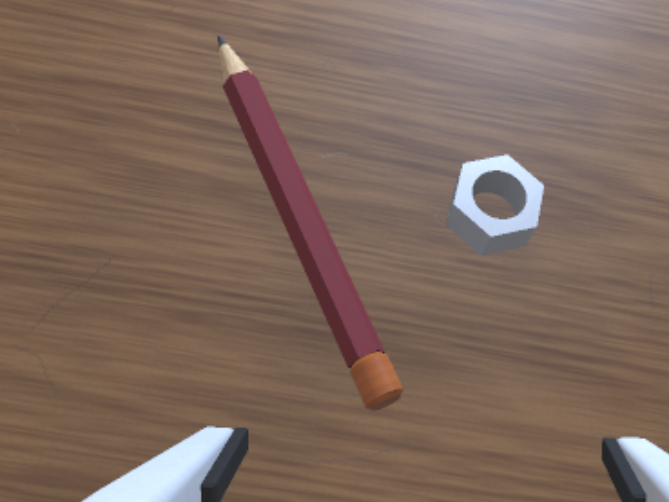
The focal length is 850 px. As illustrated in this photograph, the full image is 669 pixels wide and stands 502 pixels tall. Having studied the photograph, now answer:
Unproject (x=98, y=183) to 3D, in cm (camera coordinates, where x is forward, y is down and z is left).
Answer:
(19.5, -1.5, 5.2)

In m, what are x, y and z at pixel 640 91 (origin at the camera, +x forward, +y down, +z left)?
(0.217, -0.042, -0.081)

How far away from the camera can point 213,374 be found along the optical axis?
177 millimetres

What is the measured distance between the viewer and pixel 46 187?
193 mm

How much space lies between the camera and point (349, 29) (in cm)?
21.9

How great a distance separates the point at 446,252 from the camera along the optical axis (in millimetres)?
193

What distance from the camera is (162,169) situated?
0.20 m

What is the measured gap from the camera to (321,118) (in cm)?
20.6

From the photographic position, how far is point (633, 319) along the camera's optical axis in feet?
0.62

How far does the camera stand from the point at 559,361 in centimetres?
18.3

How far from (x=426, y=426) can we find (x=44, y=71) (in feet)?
0.40
